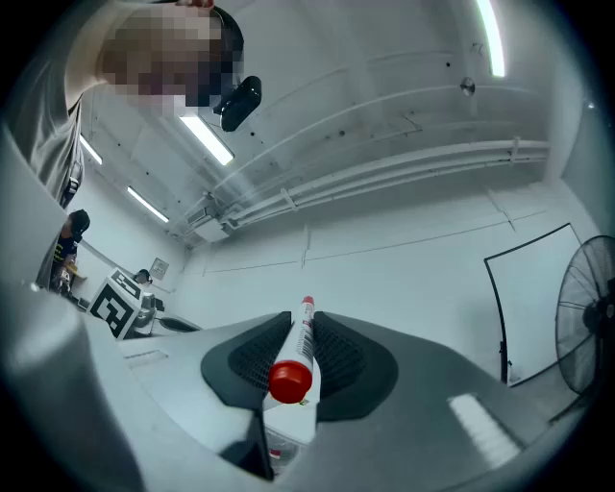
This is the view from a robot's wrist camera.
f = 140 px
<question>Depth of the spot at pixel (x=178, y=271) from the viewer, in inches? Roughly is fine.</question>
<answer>147in</answer>
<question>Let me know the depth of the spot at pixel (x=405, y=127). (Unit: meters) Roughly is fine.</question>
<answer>1.51m</answer>
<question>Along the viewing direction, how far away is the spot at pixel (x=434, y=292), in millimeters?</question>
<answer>921mm</answer>
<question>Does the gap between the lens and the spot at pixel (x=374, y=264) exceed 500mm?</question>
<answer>Yes</answer>
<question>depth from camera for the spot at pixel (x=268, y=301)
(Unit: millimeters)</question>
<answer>1683mm</answer>
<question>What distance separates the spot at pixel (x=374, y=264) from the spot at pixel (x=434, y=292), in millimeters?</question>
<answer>590mm</answer>
